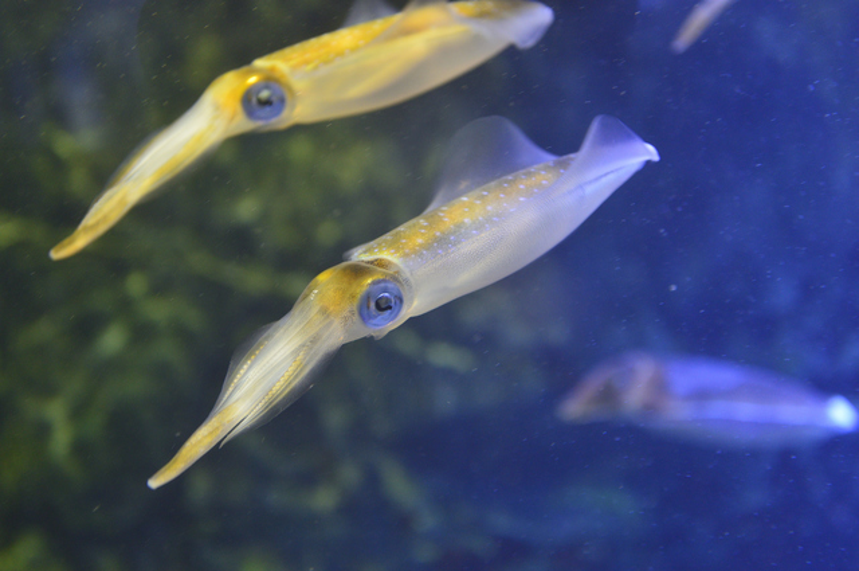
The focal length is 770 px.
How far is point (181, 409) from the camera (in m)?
0.420
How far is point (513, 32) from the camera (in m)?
0.400
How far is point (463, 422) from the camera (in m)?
0.421
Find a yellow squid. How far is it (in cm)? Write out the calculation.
Location: (423, 261)
Edge pixels: (149, 482), (620, 124)
Apparent size = sqrt((620 - 149)^2 + (482 - 124)^2) = 592 px
Real size ≈ 26.0 cm
Distance from the camera = focal length * real size / apparent size = 770 * 26.0 / 592 = 33.8 cm
